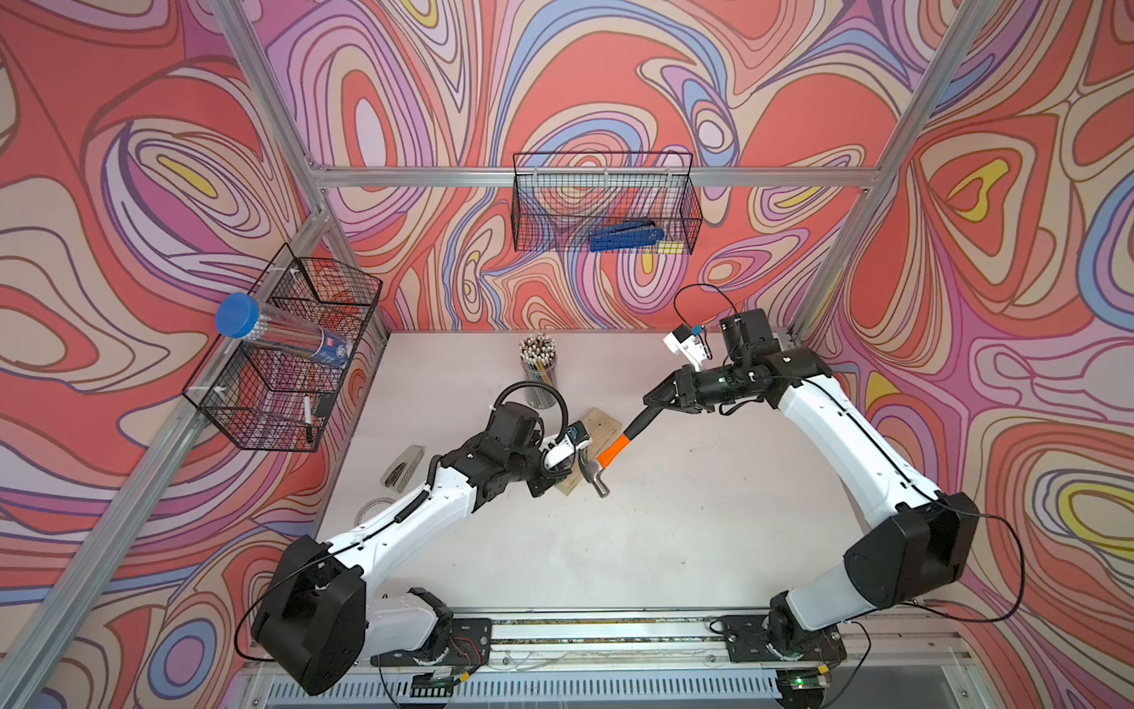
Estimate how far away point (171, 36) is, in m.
0.61
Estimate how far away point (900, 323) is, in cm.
87.2
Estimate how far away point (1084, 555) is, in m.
0.56
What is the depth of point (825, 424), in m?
0.51
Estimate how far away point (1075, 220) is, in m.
0.57
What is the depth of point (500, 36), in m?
0.76
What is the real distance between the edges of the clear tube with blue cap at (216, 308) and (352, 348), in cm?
20.0
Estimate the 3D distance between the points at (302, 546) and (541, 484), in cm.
37.2
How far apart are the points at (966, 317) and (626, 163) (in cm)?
68.1
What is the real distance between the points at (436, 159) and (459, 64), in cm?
18.5
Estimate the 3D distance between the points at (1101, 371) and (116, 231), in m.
1.26
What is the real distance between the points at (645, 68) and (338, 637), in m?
0.96
